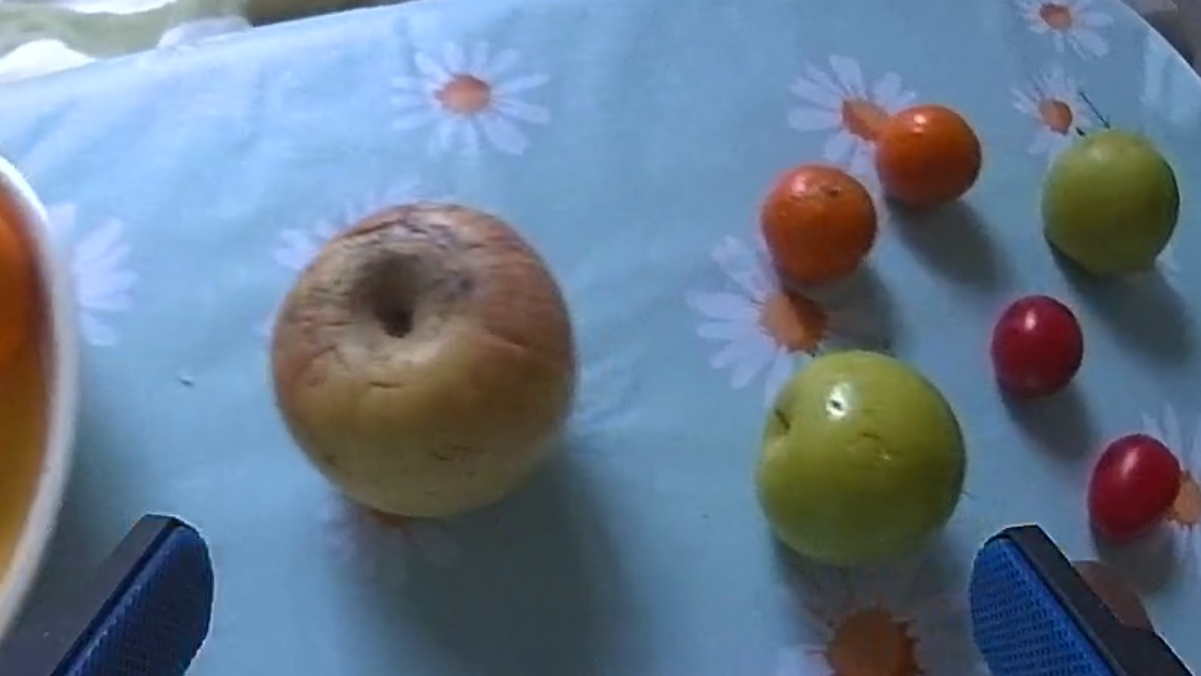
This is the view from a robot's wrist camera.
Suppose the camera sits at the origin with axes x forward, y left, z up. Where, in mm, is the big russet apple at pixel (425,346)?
(186, 35, -16)
